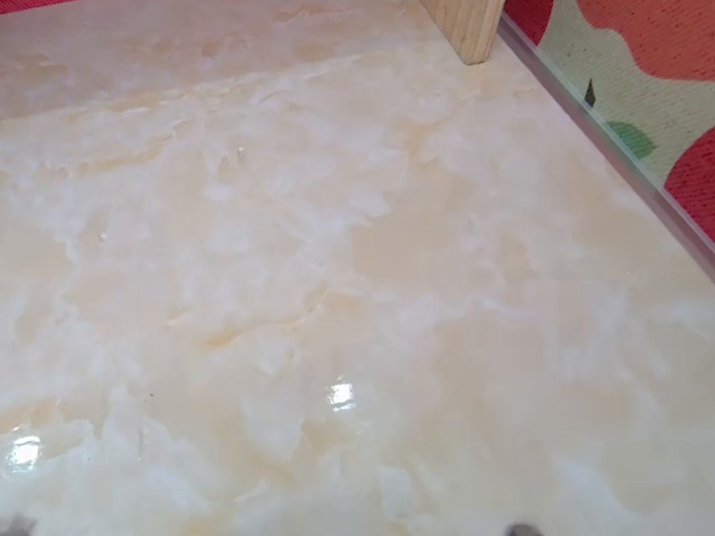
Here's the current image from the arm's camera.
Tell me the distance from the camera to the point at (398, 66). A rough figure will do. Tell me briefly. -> Approximately 35 cm.
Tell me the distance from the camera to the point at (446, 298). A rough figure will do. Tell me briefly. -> Approximately 24 cm.
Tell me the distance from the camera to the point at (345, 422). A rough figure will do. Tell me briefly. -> Approximately 20 cm.
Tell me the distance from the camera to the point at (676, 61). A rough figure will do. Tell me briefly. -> Approximately 34 cm.
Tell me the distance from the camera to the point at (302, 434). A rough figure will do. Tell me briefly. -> Approximately 19 cm.
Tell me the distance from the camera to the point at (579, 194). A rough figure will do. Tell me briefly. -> Approximately 29 cm.
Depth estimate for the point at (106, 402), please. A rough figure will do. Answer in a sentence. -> That's 19 cm.
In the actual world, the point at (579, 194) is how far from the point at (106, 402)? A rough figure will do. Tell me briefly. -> Somewhere around 26 cm.
